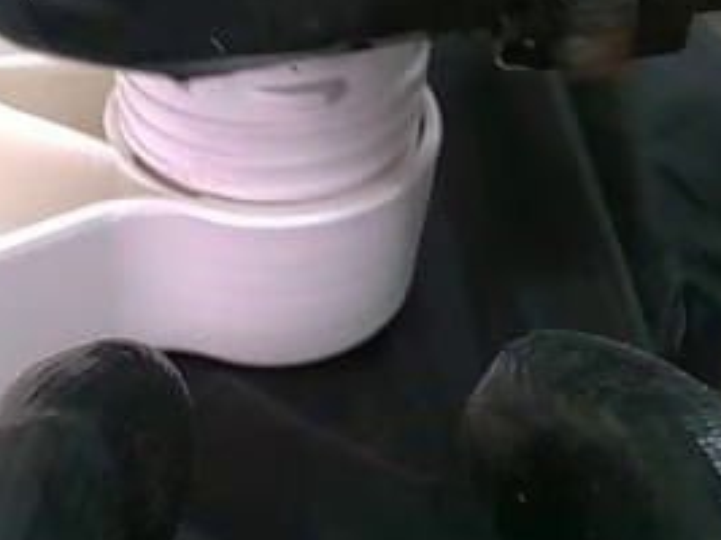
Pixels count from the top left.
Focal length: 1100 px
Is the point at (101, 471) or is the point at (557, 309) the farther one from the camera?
The point at (557, 309)

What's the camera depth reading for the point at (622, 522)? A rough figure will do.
About 71 millimeters

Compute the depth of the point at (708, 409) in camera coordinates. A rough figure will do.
About 74 millimeters

